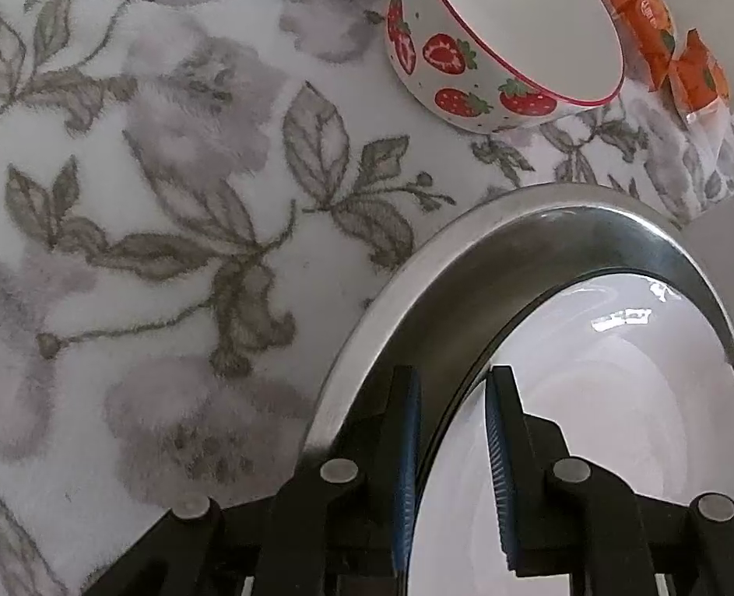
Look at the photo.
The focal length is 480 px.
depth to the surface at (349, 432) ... 3.8 inches
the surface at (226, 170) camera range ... 6.3 inches
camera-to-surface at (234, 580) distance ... 2.8 inches
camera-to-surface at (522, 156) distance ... 8.6 inches
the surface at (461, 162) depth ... 8.0 inches
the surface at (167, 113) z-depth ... 6.0 inches
